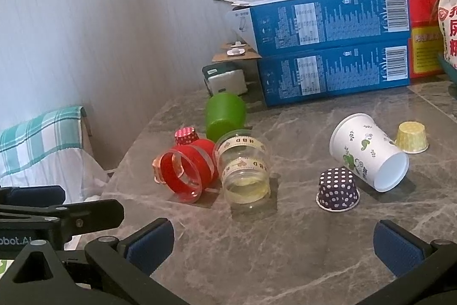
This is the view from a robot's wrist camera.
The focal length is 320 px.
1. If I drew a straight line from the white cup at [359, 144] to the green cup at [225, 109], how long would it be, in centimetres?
23.5 cm
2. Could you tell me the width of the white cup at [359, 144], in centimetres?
5.6 cm
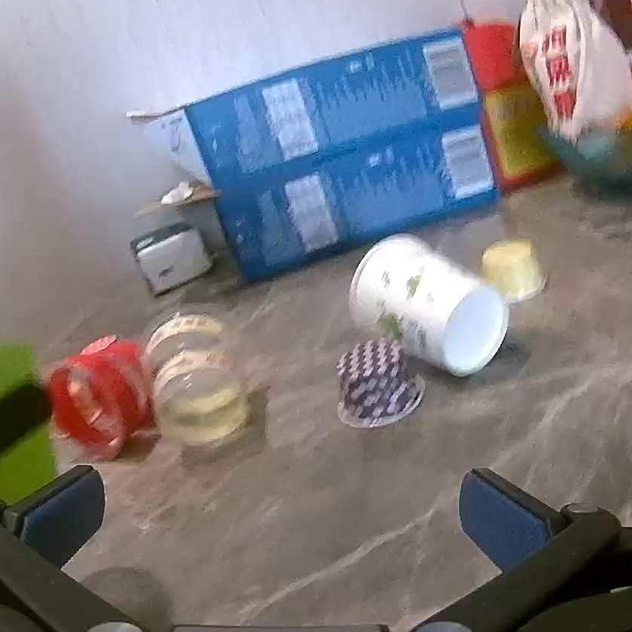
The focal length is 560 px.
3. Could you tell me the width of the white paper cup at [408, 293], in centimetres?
5.4 cm
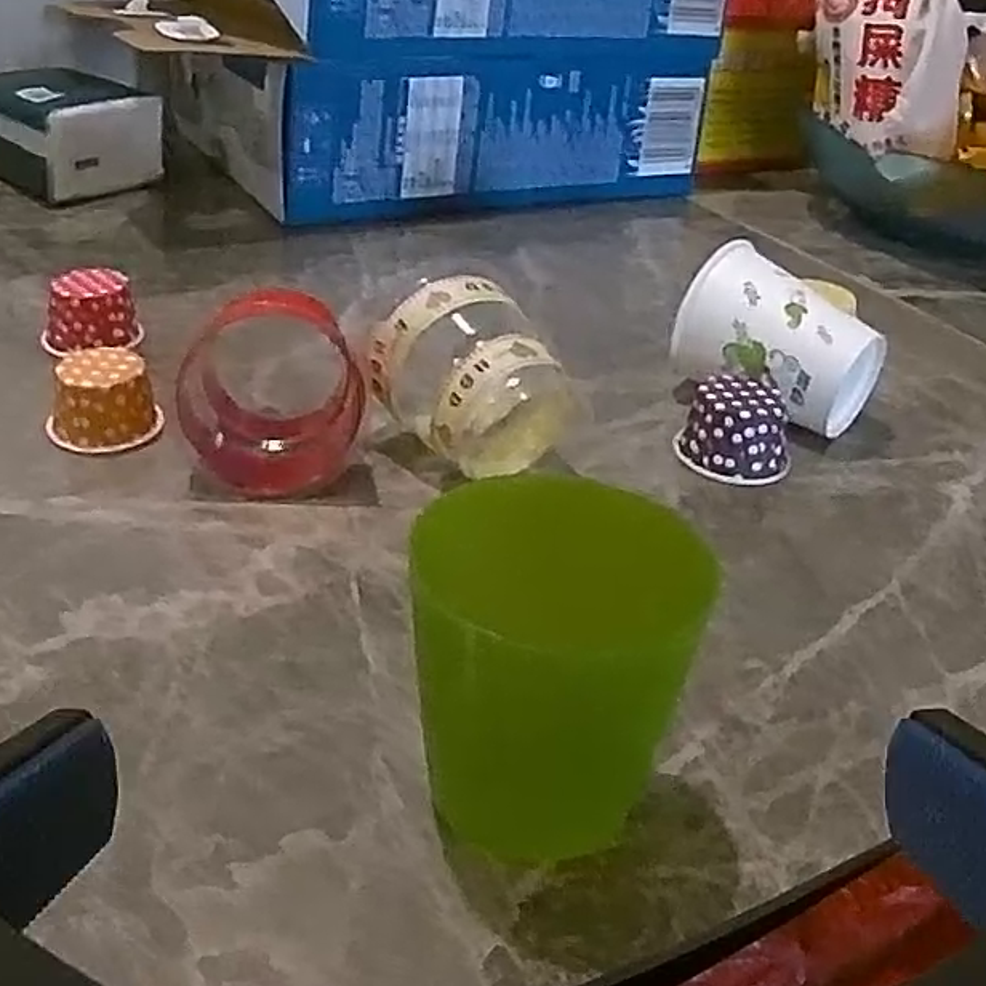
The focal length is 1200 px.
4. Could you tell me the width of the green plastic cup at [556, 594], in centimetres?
6.1 cm
